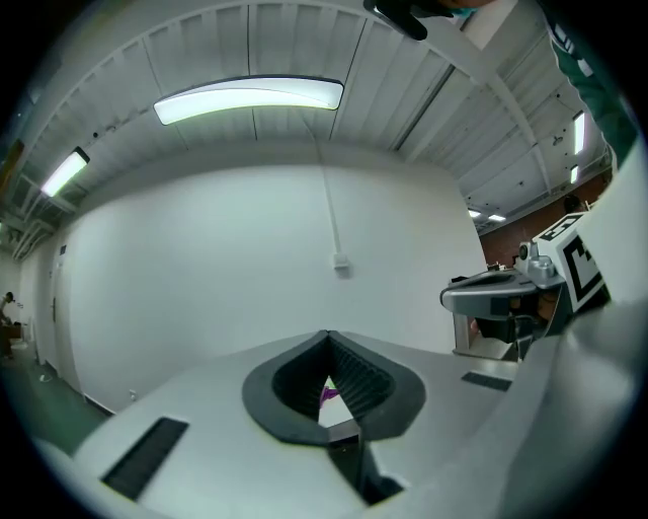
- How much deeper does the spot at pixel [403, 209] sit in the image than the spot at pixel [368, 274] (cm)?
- About 23.1 centimetres further away.
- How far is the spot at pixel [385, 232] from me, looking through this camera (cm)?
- Roughly 108.5 centimetres from the viewpoint.
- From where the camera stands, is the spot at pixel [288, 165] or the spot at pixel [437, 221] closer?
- The spot at pixel [288, 165] is the nearer one.
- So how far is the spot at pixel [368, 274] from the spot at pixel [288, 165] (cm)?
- About 102.1 centimetres, straight-line.
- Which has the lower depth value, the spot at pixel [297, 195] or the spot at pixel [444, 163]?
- The spot at pixel [297, 195], by the look of it.
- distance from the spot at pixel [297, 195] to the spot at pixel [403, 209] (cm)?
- Around 88.6 centimetres, point to point.
